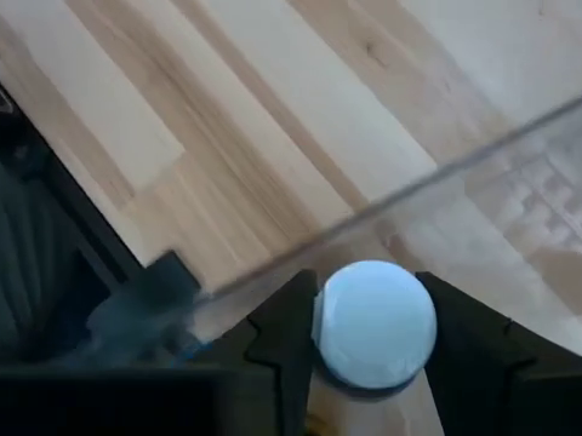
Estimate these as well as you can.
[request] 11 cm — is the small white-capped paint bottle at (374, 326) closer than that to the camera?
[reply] Yes.
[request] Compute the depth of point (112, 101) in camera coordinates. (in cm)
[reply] About 21.1 cm.
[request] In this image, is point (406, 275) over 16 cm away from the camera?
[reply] No.
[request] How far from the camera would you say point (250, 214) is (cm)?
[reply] About 19.4 cm.
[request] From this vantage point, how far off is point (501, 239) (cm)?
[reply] About 17.0 cm.
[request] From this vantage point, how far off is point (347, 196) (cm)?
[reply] About 18.5 cm.
